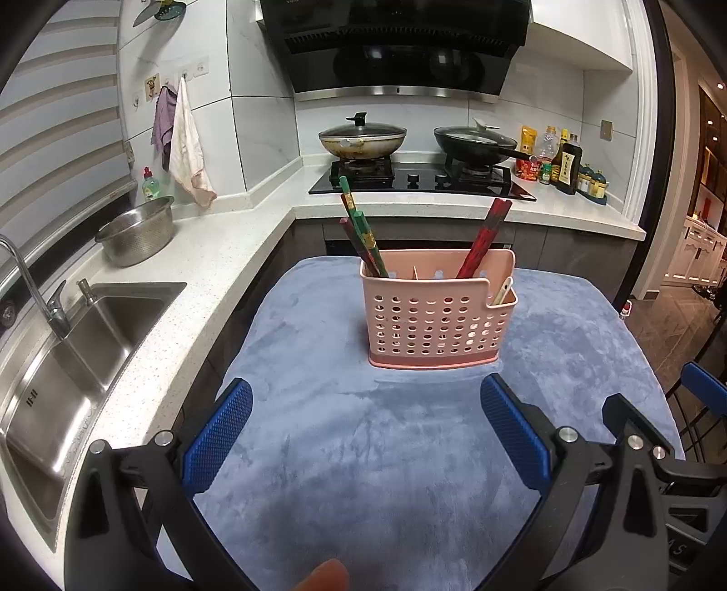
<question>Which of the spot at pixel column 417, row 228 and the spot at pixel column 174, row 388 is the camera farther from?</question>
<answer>The spot at pixel column 417, row 228, by depth.</answer>
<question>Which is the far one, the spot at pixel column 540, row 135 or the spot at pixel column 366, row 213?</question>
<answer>Farther: the spot at pixel column 540, row 135</answer>
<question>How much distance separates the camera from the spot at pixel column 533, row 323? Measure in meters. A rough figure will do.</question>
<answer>I'd estimate 0.40 m.</answer>
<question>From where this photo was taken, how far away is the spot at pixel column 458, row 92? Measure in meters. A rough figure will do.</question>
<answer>I'd estimate 0.91 m.</answer>
